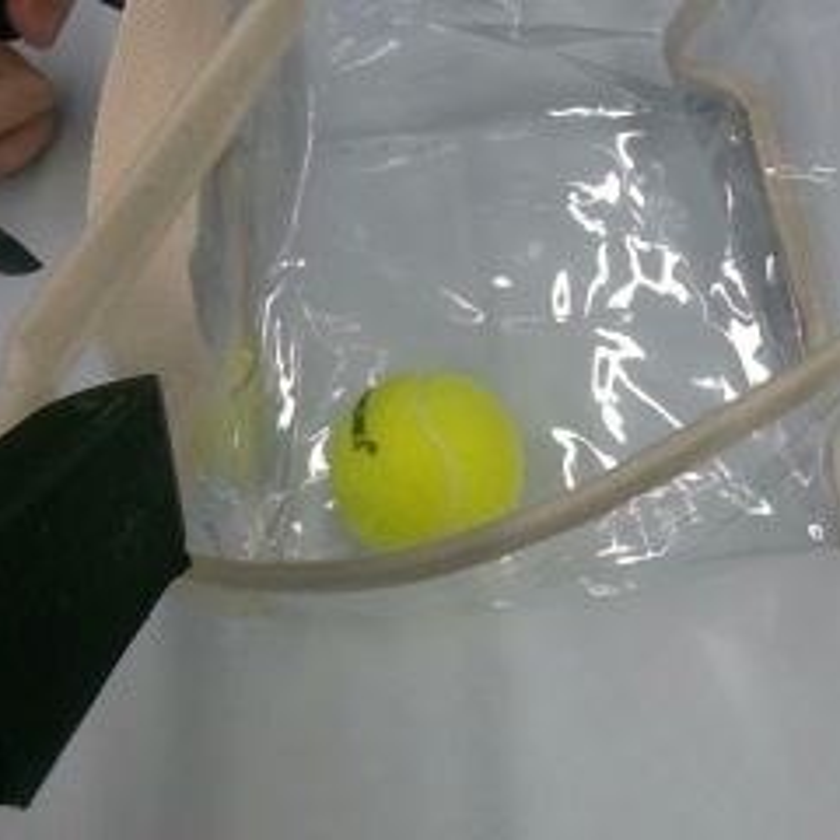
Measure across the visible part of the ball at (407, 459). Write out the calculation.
Physical size ≈ 6.9 cm
Endpoints: (329, 480), (515, 431)
Size in pixels = √((515 − 329)² + (480 − 431)²) = 192 px
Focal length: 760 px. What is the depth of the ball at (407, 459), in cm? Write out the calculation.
Distance from the camera = focal length × physical size / size in pixels = 760 × 6.9 / 192 = 27.3 cm
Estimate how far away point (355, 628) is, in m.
0.301
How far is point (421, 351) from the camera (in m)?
0.326
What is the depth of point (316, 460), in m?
0.315
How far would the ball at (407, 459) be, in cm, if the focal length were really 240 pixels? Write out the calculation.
Distance from the camera = focal length × physical size / size in pixels = 240 × 6.9 / 192 = 8.6 cm
